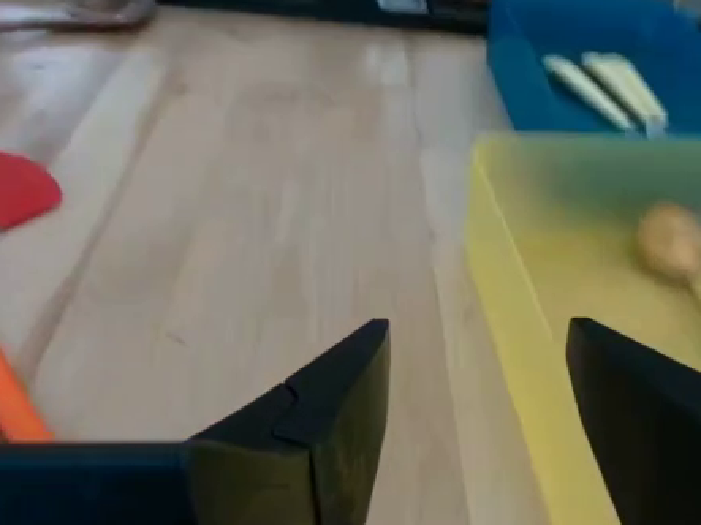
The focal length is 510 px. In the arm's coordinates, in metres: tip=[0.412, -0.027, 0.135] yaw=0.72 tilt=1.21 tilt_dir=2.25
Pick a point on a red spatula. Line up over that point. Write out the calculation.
Red spatula: pixel (5, 182)
Spot straight below the gripper: below the picture
Error right in the picture ~ -0.246 m
Error up in the picture ~ 0.175 m
Picture right, in the arm's axes = (cos(yaw), sin(yaw)) = (cos(0.72), sin(0.72)) = (0.752, 0.659)
Picture up, in the arm's axes = (-sin(yaw), cos(yaw)) = (-0.659, 0.752)
Move = error right * picture right + error up * picture up = -0.246 * (0.752, 0.659) + 0.175 * (-0.659, 0.752) = (-0.300, -0.031) m
Target = tip + move = (0.412, -0.027) + (-0.300, -0.031) = (0.112, -0.058) m
Distance to move = sqrt((-0.300)**2 + (-0.031)**2) = 0.302 m
Lined up before moving (within 0.02 m)? 0.302 >= 0.02, so no
